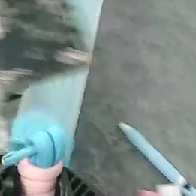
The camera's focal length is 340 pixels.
the pen @ (181, 176) range from camera (cm) = 30
pixel (161, 103) range from camera (cm) = 33
pixel (21, 129) range from camera (cm) = 13
pixel (116, 137) range from camera (cm) = 31
